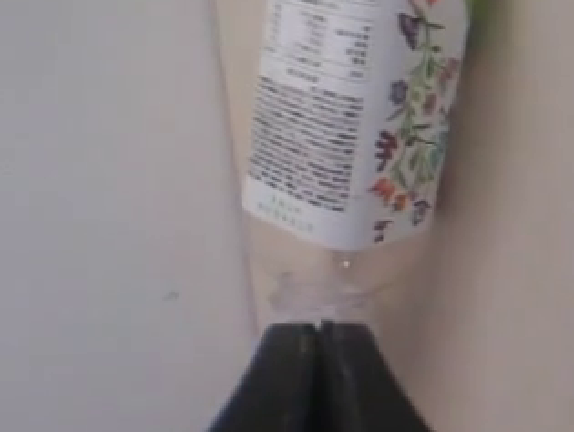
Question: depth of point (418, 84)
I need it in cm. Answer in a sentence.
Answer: I'd say 29.2 centimetres.

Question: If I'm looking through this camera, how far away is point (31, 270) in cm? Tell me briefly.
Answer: Around 34.7 centimetres.

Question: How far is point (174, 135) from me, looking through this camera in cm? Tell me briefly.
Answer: 39.7 centimetres or so.

